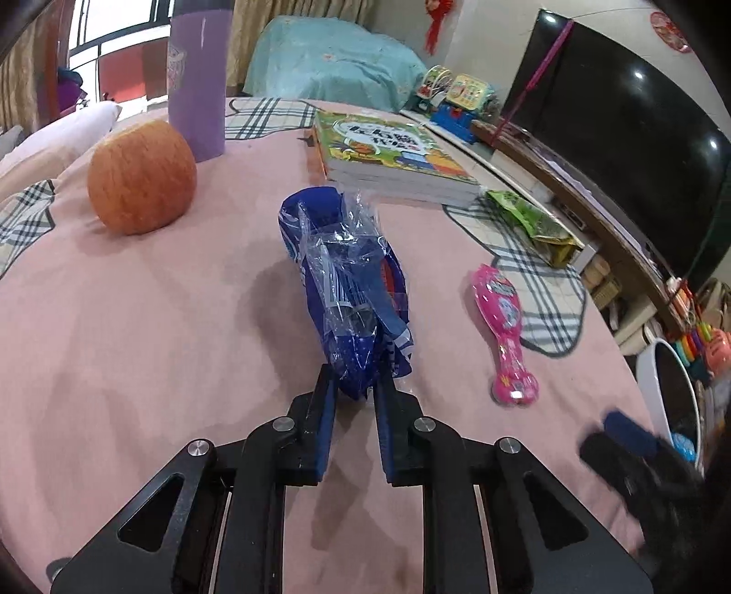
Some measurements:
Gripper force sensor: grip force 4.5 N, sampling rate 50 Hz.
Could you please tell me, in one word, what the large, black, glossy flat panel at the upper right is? Television
Please give distance of the spot at pixel 427,103 from the apple at 141,176. In centimetres, please. About 158.7 centimetres.
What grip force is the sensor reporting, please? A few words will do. The grip force is 4.5 N.
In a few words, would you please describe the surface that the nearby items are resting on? A pink cloth with plaid patches
Camera-to-crumpled blue plastic wrapper at 346,270 range (centimetres)? About 11.1 centimetres.
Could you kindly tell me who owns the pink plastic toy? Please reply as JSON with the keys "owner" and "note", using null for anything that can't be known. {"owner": null, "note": "Sorry, the photo doesn't show who owns the pink toy."}
Say the depth of the pink toy brush at 507,329. In centimetres, please. About 16.3 centimetres.
Okay, how far behind the apple at 141,176 does the spot at pixel 170,189 sit (centimetres)? About 2.2 centimetres.
